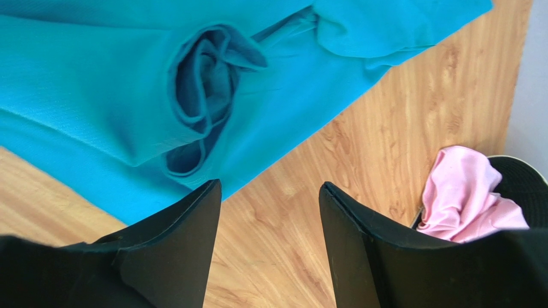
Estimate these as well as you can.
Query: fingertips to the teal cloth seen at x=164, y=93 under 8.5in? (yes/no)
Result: yes
